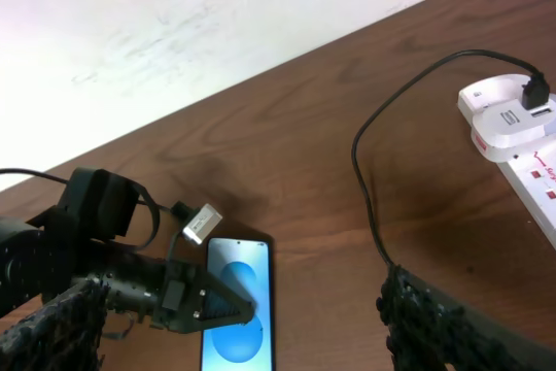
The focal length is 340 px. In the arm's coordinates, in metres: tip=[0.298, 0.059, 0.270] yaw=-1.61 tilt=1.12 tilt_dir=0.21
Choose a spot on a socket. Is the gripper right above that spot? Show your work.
Socket: pixel (541, 164)
Where the gripper would land: below the picture
Error right in the picture ≈ 0.185 m
Error up in the picture ≈ 0.166 m
Picture right, in the arm's axes = (cos(yaw), sin(yaw)) = (cos(-1.61), sin(-1.61)) = (-0.039, -0.999)
Picture up, in the arm's axes = (-sin(yaw), cos(yaw)) = (0.999, -0.039)
Move = error right · picture right + error up · picture up = 0.185 · (-0.039, -0.999) + 0.166 · (0.999, -0.039) = (0.159, -0.191) m
New position = tip + move = (0.298, 0.059) + (0.159, -0.191) = (0.457, -0.132) m
Distance to move = √(0.159² + (-0.191)²) = 0.249 m
Lined up (within 0.02 m)? 0.249 ≥ 0.02, so no
